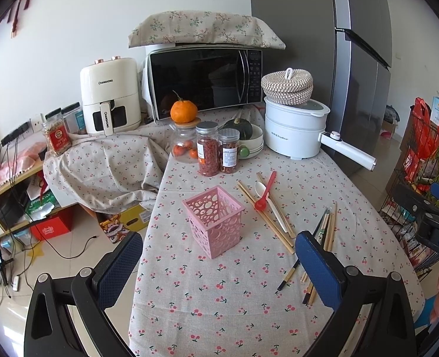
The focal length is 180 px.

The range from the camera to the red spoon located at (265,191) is 45 centimeters.
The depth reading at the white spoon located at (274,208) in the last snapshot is 40 centimeters.
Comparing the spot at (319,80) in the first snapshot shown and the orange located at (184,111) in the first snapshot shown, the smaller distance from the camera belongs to the orange located at (184,111) in the first snapshot shown.
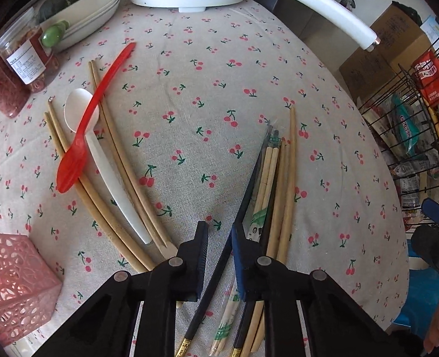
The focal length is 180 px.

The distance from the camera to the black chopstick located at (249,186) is 14 centimeters.
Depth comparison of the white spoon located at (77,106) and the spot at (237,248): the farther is the white spoon located at (77,106).
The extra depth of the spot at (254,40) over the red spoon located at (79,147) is 8 centimeters.
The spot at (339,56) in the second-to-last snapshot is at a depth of 46 centimeters.
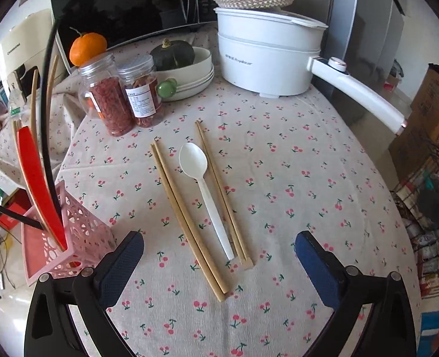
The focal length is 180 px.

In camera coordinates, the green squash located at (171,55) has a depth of 28 centimeters.
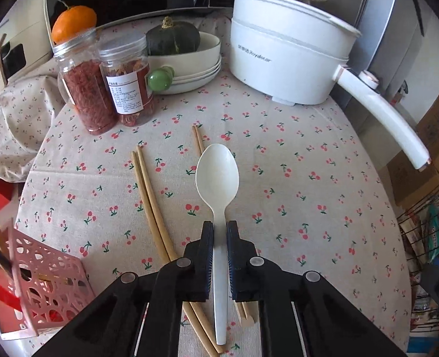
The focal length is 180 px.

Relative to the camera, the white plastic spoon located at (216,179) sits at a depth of 15 centimeters.
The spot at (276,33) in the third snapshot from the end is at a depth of 21 centimeters.
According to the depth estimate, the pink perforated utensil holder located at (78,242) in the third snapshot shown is 10 centimeters from the camera.
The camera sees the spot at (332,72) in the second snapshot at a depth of 72 centimeters.
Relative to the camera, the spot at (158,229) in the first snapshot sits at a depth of 37 centimeters.
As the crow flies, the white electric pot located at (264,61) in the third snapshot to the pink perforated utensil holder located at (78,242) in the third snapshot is 36 centimeters.
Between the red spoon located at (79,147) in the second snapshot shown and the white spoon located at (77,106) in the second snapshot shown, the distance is 5 centimeters.
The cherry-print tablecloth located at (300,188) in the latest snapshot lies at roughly 20 centimeters from the camera.
